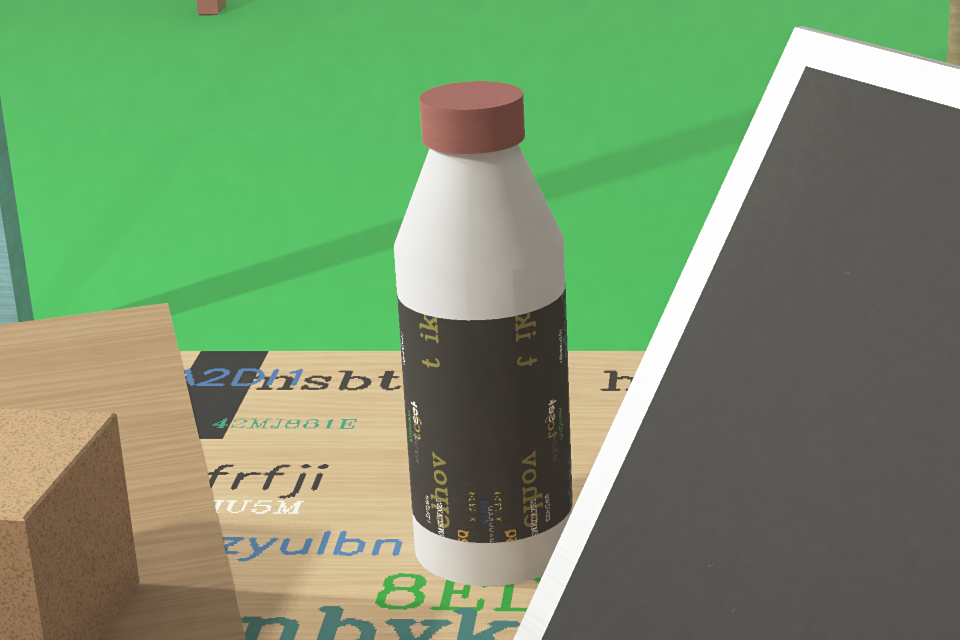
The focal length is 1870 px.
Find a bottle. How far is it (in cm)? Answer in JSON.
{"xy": [483, 345], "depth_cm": 54.2}
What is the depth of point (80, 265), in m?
2.612
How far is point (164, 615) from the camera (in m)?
0.566
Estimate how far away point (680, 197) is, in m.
2.757
